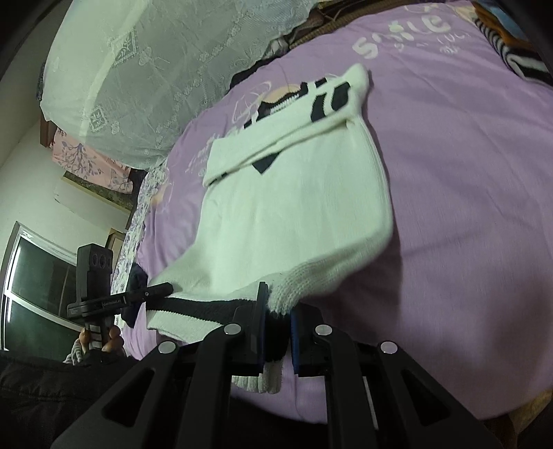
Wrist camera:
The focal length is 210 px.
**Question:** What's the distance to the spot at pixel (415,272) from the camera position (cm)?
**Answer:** Roughly 13.1 centimetres from the viewpoint.

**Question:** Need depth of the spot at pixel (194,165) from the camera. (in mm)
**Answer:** Roughly 568 millimetres from the viewpoint.

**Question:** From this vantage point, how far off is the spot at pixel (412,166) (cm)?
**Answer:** I'd estimate 16.1 centimetres.

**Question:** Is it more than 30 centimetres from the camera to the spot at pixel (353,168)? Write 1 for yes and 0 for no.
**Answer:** 0

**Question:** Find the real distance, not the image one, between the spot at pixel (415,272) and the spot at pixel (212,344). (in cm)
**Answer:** 14.1 centimetres or so.

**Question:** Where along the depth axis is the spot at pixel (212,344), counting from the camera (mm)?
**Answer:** Roughly 69 millimetres from the viewpoint.

